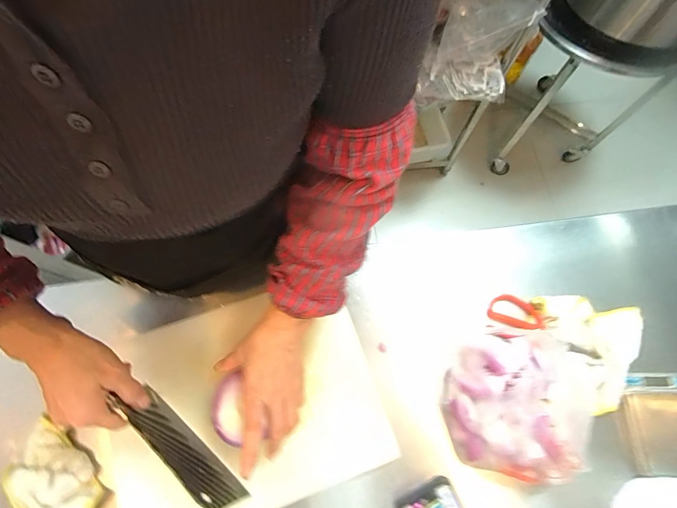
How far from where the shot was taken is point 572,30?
1036mm

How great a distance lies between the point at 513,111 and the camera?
1.74m

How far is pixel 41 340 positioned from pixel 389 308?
4.540ft

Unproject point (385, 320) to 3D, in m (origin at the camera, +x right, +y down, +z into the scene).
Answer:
(0.217, 0.308, 1.557)

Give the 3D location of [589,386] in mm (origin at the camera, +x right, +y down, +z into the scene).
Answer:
(353, 186, 470)

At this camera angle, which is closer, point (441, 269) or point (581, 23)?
point (581, 23)

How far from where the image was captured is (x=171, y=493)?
459 millimetres

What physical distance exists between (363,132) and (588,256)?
5.061ft

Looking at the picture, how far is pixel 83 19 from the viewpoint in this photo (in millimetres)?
136

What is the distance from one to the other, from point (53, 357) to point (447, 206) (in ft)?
5.02

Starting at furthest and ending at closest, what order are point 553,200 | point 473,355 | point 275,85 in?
point 553,200, point 473,355, point 275,85

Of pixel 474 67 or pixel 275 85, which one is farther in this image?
pixel 474 67

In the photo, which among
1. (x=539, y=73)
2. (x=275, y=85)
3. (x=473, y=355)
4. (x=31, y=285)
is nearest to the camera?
(x=275, y=85)

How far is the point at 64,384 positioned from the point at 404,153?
396mm

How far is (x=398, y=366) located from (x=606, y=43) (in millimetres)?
1323

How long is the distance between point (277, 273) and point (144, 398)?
0.21m

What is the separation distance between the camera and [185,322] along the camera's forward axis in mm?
485

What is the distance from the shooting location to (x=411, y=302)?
62.89 inches

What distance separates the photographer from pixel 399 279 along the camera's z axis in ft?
5.35

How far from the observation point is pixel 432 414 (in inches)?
49.77

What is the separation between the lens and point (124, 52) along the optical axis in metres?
0.15

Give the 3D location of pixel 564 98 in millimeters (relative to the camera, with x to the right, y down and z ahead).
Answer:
(1031, -706, 1524)

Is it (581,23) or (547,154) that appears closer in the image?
(581,23)
